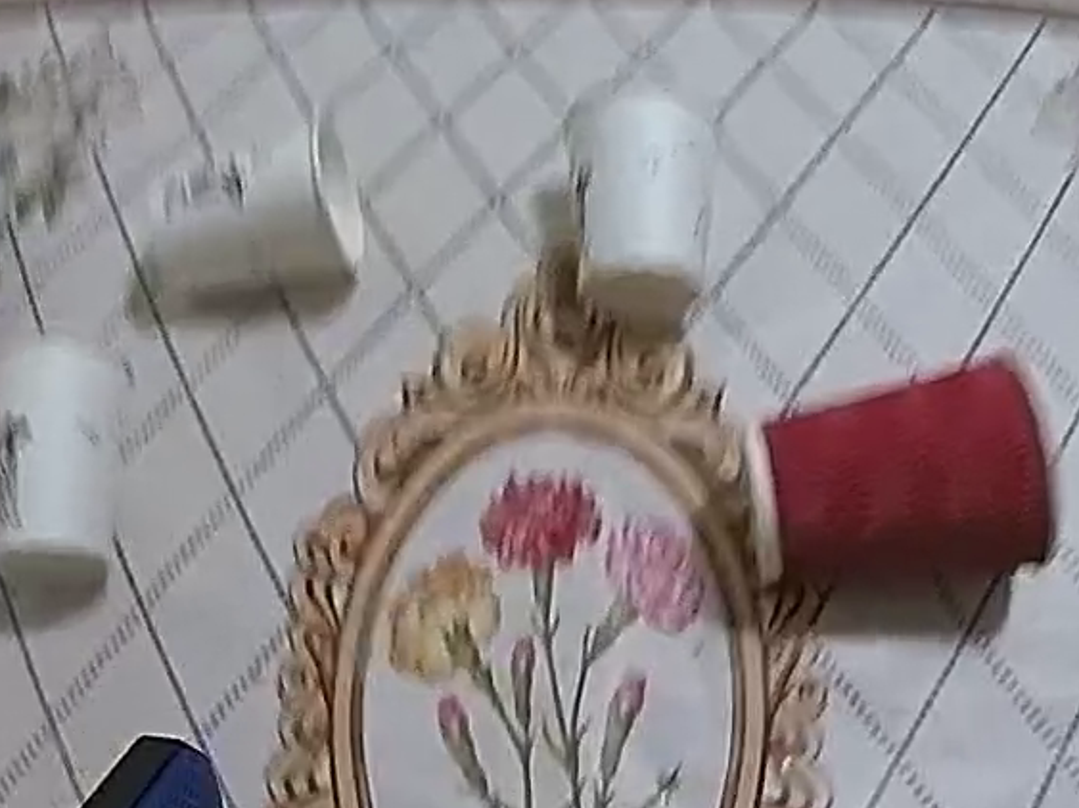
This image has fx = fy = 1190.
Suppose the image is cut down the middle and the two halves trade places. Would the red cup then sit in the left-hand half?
yes
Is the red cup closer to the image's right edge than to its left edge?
yes
